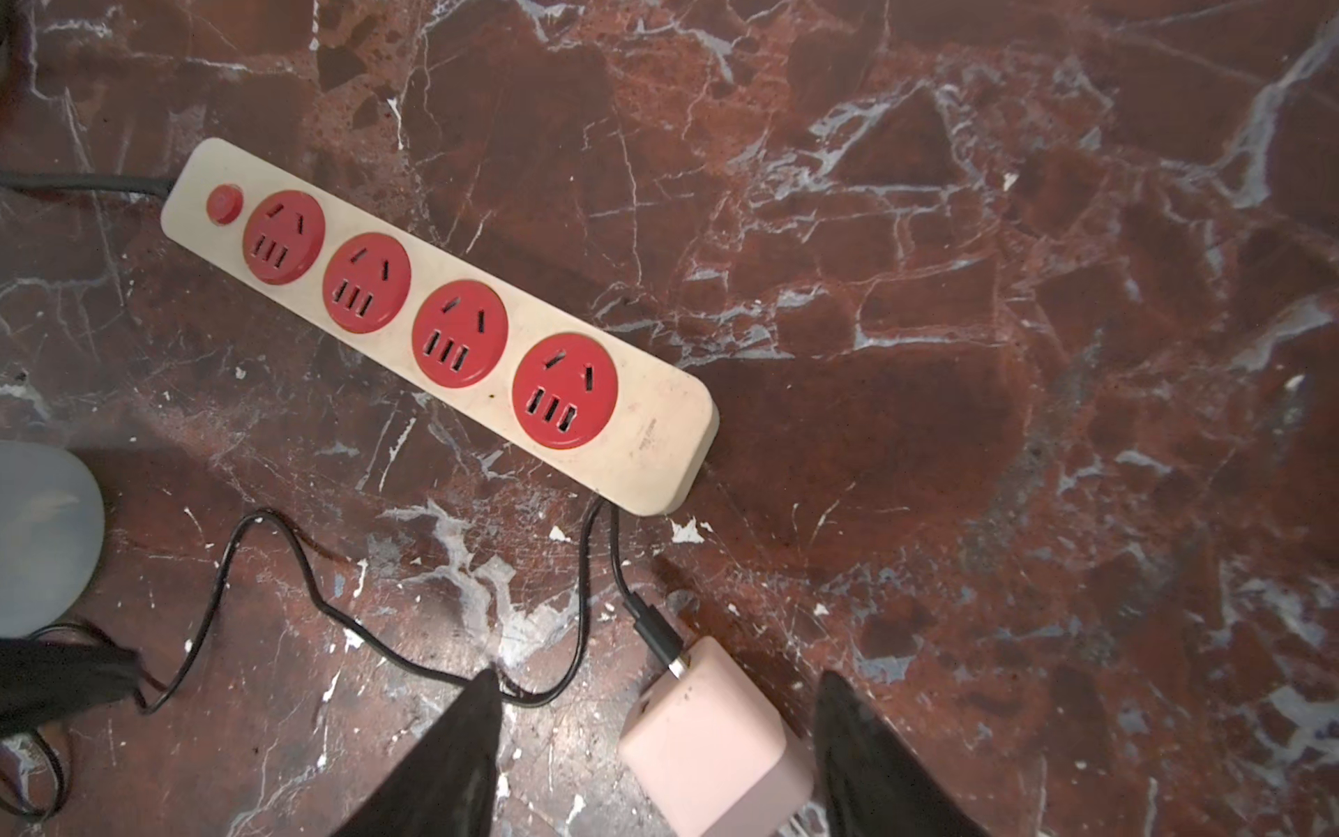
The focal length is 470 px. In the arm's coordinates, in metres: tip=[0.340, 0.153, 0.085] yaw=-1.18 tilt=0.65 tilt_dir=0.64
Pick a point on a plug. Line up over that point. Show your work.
Plug: at (713, 754)
Spot straight below the gripper: (696, 611)
Gap right in the picture ≈ 0.008 m
Gap up in the picture ≈ -0.034 m
Picture right, in the arm's axes = (cos(yaw), sin(yaw)) = (cos(-1.18), sin(-1.18)) = (0.381, -0.925)
Picture up, in the arm's axes = (-sin(yaw), cos(yaw)) = (0.925, 0.381)
Move = gap right × picture right + gap up × picture up = 0.008 × (0.381, -0.925) + (-0.034) × (0.925, 0.381) = (-0.028, -0.020) m
Goal = tip + move = (0.340, 0.153) + (-0.028, -0.020) = (0.312, 0.133) m
Length of the move = √((-0.028)² + (-0.020)²) = 0.034 m
Lined up before the move (within 0.02 m)? 0.034 ≥ 0.02, so no
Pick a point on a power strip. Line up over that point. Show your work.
Power strip: at (616, 416)
Spot straight below the gripper: (696, 611)
Gap right in the picture ≈ -0.022 m
Gap up in the picture ≈ 0.061 m
Picture right, in the arm's axes = (cos(yaw), sin(yaw)) = (cos(-1.18), sin(-1.18)) = (0.381, -0.925)
Picture up, in the arm's axes = (-sin(yaw), cos(yaw)) = (0.925, 0.381)
Move = gap right × picture right + gap up × picture up = -0.022 × (0.381, -0.925) + 0.061 × (0.925, 0.381) = (0.048, 0.044) m
Goal = tip + move = (0.340, 0.153) + (0.048, 0.044) = (0.388, 0.197) m
Length of the move = √(0.048² + 0.044²) = 0.065 m
Lined up before the move (within 0.02 m)? 0.065 ≥ 0.02, so no
